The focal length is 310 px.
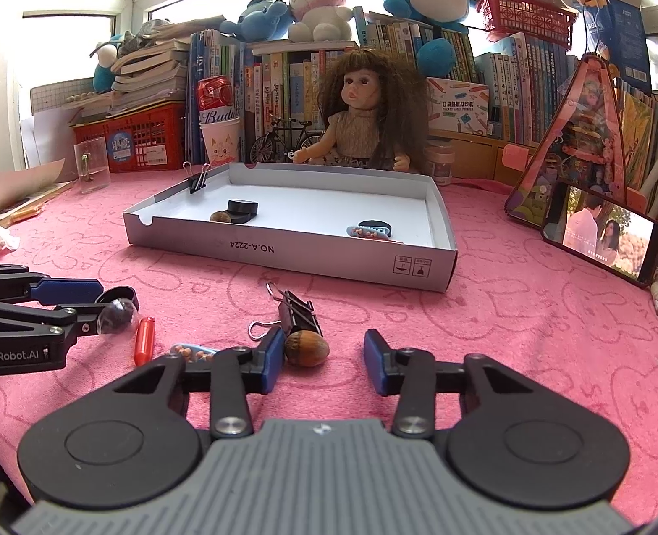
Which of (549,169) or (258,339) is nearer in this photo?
(258,339)

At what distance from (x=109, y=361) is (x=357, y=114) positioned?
1.515 ft

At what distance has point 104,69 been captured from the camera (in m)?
0.52

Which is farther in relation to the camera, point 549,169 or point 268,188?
point 268,188

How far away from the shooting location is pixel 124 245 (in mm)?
278

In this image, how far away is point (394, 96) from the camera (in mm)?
405

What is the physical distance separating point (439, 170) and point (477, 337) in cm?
37.1

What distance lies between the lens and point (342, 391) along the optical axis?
0.15 metres

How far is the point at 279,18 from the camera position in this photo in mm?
504

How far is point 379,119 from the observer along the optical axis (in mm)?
443

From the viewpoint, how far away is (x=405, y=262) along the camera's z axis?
8.60 inches

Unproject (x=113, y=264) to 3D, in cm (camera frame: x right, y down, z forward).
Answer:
(-20.3, -0.2, 24.4)

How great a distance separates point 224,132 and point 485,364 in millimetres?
565

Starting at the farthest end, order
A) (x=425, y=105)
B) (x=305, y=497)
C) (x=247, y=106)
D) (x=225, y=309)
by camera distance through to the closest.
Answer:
1. (x=247, y=106)
2. (x=425, y=105)
3. (x=225, y=309)
4. (x=305, y=497)

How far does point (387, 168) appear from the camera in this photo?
1.512ft

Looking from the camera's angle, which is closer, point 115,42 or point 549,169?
point 549,169

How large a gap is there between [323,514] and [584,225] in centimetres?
39.8

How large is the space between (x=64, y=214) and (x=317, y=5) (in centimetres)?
64.1

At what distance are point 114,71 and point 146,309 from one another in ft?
2.22

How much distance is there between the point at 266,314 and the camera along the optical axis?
0.20m

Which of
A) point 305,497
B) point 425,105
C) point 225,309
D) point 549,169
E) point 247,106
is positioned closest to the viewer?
point 305,497

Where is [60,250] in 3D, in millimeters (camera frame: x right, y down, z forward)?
(-312, -17, 264)

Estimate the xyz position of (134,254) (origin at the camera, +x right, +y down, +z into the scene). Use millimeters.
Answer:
(-188, -12, 262)
